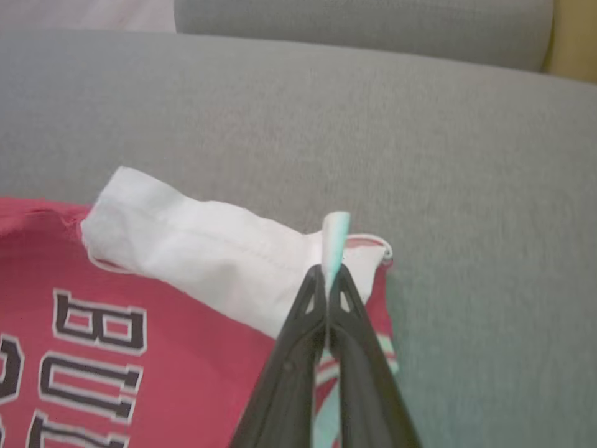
Report the depth value at point <374, 186>. Round it. -> I'd estimate 21 cm.
How far is point <374, 186> located from point <427, 134>? Round it. -> Just about 7 cm.
How far is point <170, 346> from where the picture was taken? Round it. -> I'd say 17 cm.
is point <490, 244> behind point <314, 178> depth-wise
(Y/N) -> N
how far away is point <293, 214> from the camera in this shot
Round it. -> 21 cm.
